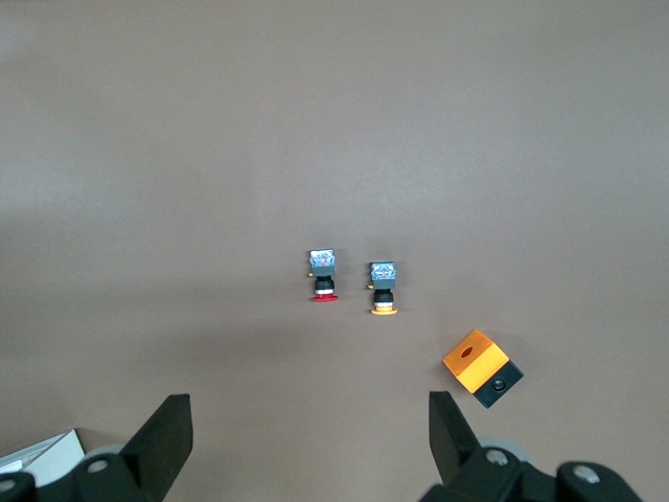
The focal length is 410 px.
Find the distance between the red-capped button and the camera. ~23.2 inches
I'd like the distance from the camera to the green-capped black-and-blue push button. Green-capped black-and-blue push button not found
Where in the image do you see an orange box, and how far from the camera (in inches)? (x=482, y=365), 21.9 inches
For the log: distance between the surface at (x=498, y=152) and the surface at (x=455, y=204)? ~3.9 inches
Find a yellow-capped button. Give the pixel, then the depth in inches. (x=384, y=284), 23.2 inches
